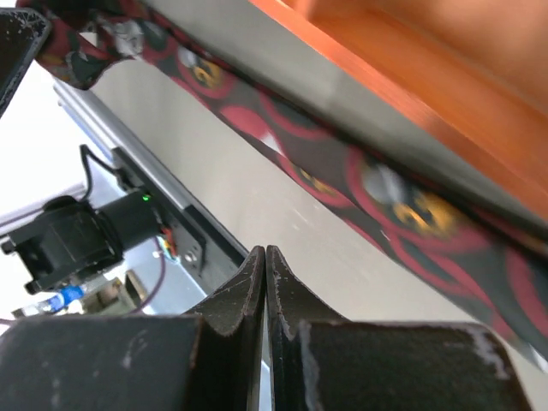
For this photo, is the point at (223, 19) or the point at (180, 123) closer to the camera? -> point at (223, 19)
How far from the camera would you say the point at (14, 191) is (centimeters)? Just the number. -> 62.5
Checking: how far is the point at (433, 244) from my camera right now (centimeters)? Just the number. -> 15.7
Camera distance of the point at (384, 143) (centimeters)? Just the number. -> 16.5
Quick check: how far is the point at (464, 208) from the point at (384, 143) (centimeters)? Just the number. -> 4.7
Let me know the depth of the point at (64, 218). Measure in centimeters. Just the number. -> 34.5
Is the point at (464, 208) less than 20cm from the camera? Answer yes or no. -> Yes
